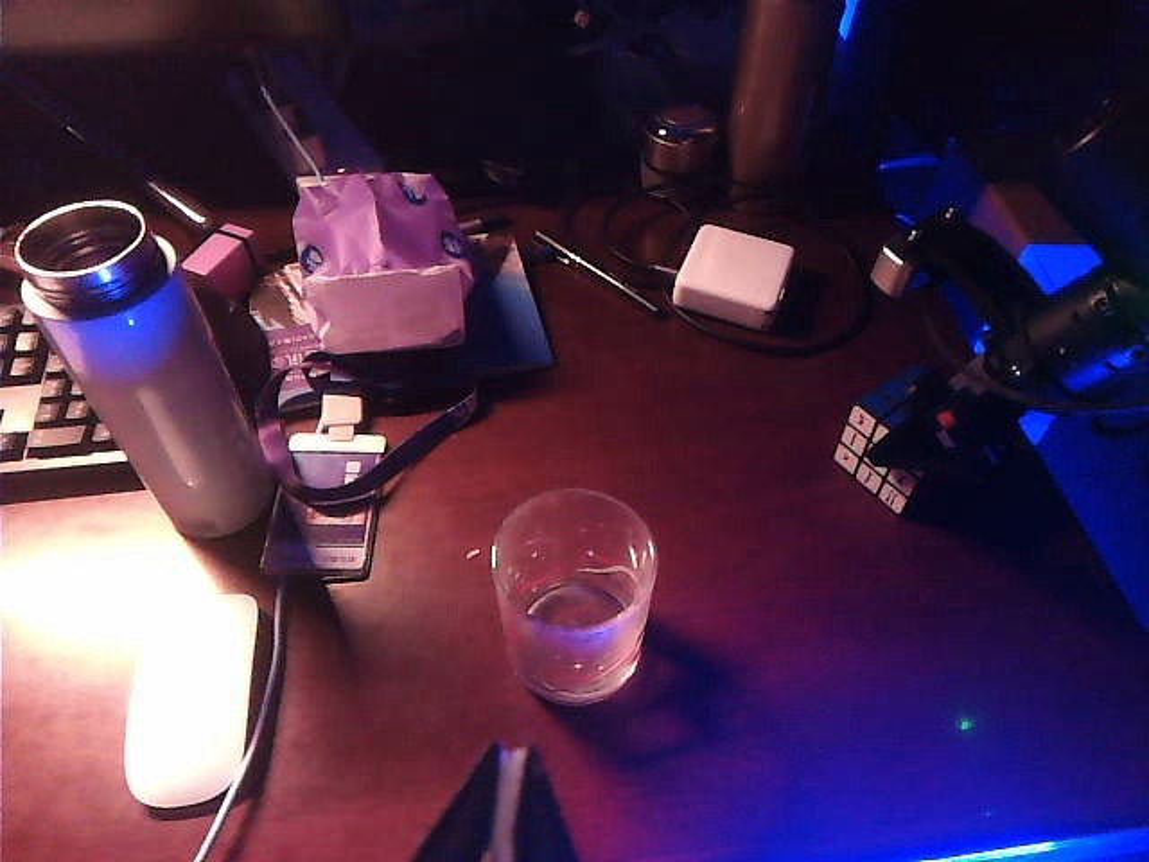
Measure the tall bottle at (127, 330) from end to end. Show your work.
Real size ≈ 20.4 cm
Opposite edges: (52, 211), (249, 522)
Size in pixels = √((249 - 52)² + (522 - 211)²) = 368 px
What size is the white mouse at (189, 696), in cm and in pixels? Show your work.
Real size ≈ 10.3 cm
Opposite edges: (178, 806), (198, 607)
Size in pixels = √((198 - 178)² + (806 - 607)²) = 200 px
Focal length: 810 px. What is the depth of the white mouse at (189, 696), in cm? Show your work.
Distance = focal length × real size / size in pixels = 810 × 10.3 / 200 = 41.7 cm
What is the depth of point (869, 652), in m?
0.456
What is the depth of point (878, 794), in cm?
40.8
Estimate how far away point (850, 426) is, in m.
0.517
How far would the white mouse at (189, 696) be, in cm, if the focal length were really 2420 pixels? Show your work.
Distance = focal length × real size / size in pixels = 2420 × 10.3 / 200 = 124.6 cm
